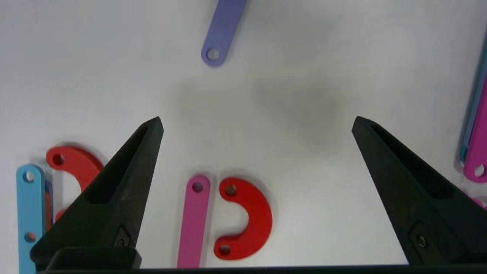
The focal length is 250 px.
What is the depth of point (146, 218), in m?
0.205
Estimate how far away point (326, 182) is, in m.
0.195
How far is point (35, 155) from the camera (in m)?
0.203
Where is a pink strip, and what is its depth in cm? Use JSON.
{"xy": [196, 197], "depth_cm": 19.3}
